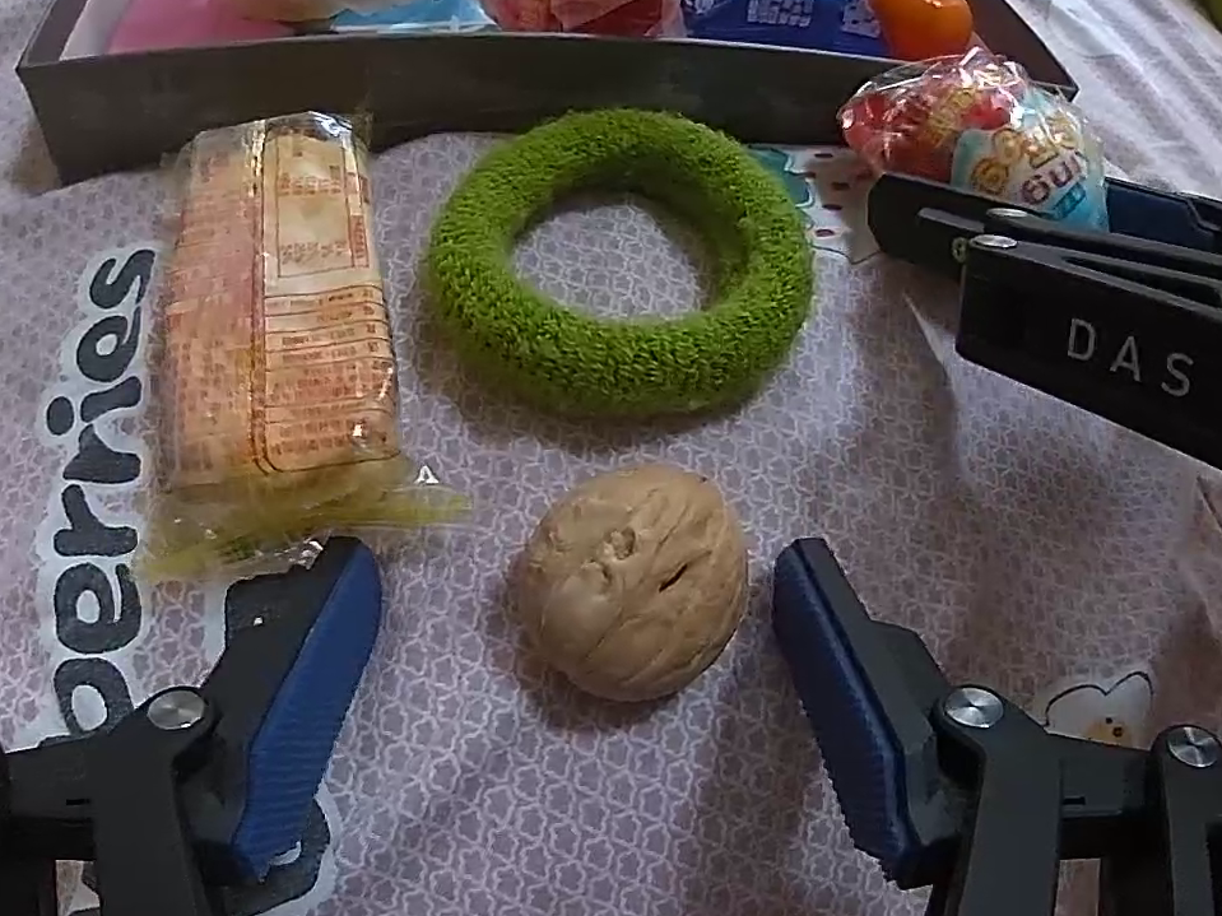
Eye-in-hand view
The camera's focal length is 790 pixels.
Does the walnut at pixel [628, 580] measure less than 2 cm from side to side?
no
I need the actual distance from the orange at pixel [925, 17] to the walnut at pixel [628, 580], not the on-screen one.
21.4 cm
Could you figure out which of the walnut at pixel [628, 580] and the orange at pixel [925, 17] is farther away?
the orange
